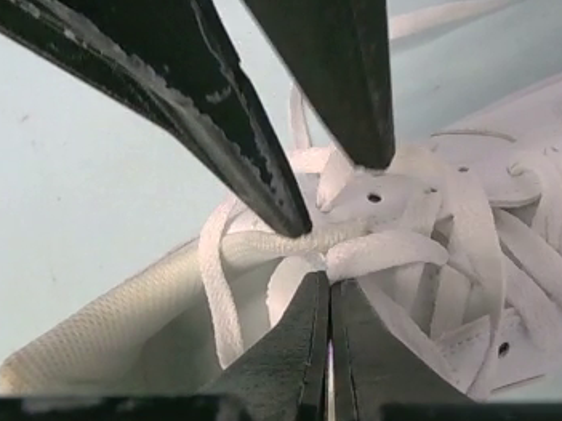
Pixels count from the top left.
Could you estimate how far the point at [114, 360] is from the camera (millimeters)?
203

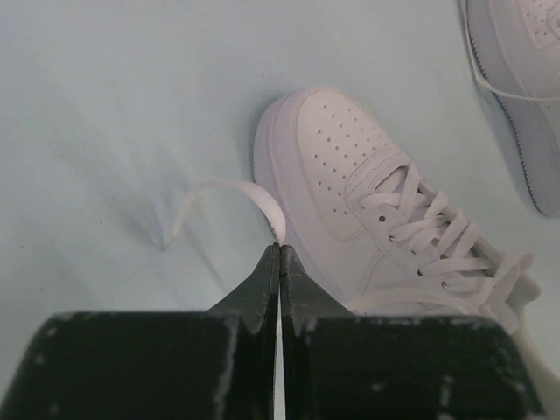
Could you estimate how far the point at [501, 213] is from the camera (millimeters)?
363

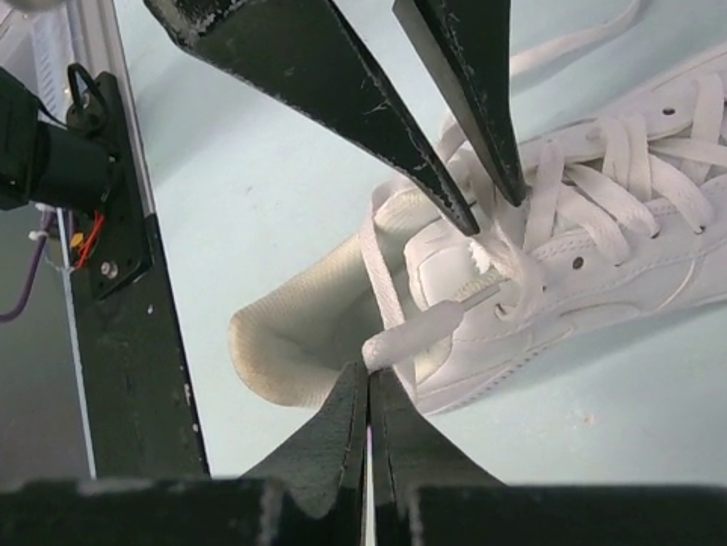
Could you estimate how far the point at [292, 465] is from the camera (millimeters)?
83

